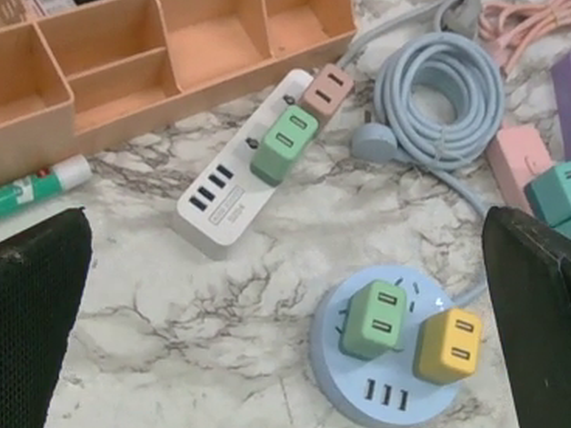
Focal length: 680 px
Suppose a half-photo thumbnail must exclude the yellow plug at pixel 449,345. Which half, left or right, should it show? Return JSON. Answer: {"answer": "left"}
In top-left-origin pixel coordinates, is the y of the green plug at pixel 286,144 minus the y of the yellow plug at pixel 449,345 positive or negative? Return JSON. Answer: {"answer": "negative"}
